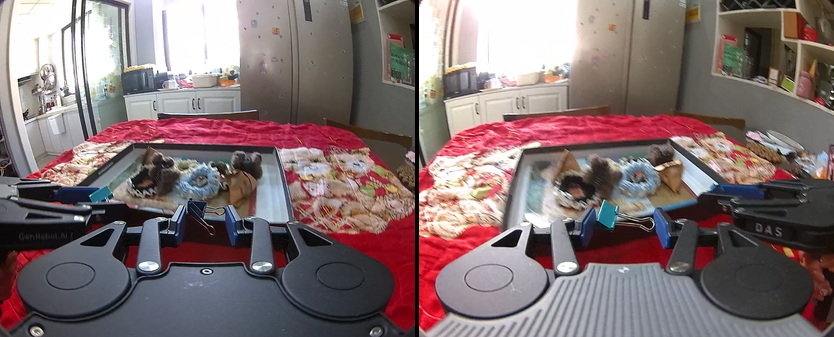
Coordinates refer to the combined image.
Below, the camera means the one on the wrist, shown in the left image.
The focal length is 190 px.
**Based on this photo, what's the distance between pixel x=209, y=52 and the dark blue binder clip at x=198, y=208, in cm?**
229.6

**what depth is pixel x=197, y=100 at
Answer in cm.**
183.7

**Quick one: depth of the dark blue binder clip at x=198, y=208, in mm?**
130

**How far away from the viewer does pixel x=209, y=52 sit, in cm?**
200.2

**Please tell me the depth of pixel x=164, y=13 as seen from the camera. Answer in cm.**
188.5

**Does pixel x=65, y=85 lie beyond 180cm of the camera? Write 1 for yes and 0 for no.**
1

